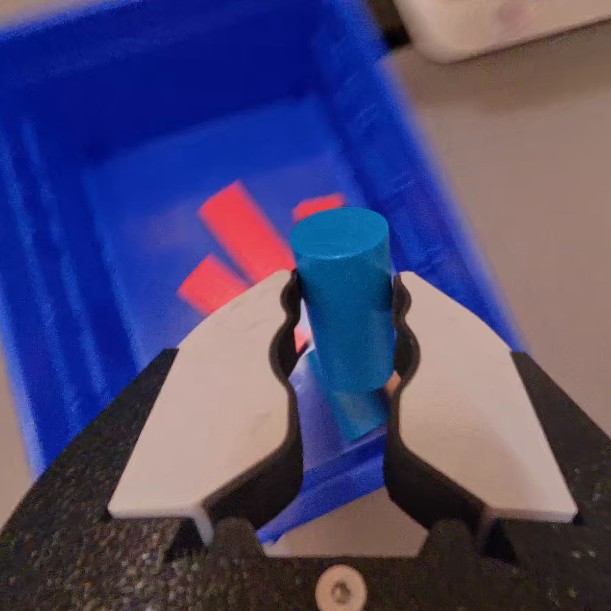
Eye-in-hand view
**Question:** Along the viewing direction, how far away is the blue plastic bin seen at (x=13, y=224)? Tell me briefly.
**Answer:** It's roughly 0.23 meters from the lens.

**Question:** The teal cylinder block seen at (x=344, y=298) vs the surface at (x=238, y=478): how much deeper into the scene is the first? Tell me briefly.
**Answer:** 0.05 meters behind.

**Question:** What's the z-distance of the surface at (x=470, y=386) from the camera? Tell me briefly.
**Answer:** I'd say 0.08 meters.

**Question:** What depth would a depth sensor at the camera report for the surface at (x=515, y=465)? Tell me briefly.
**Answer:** It's about 0.06 meters away.

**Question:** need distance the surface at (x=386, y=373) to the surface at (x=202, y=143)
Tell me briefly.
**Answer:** Just about 0.26 meters.

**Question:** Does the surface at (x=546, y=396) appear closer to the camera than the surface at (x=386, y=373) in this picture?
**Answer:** yes

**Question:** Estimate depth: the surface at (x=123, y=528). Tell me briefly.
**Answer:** 0.06 meters.

